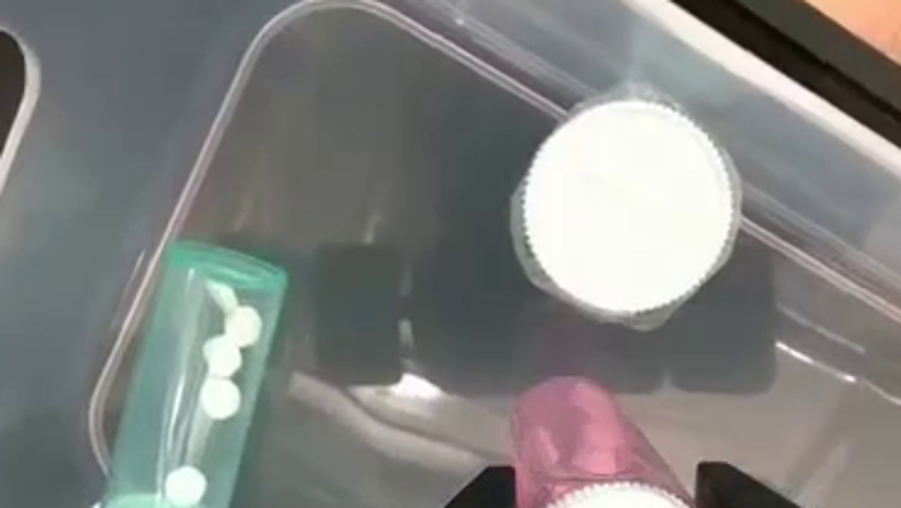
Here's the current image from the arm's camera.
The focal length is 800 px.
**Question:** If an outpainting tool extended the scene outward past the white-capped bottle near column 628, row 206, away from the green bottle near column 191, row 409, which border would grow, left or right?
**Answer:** Right.

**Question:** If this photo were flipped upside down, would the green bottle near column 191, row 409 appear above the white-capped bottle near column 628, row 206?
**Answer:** Yes.

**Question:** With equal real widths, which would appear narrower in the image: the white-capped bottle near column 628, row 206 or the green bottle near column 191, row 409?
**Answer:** The green bottle.

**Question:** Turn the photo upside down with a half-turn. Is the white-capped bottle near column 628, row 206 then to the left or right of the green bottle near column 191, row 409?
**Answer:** Left.

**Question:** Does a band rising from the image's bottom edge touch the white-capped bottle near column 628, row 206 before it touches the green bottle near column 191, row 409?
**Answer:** No.

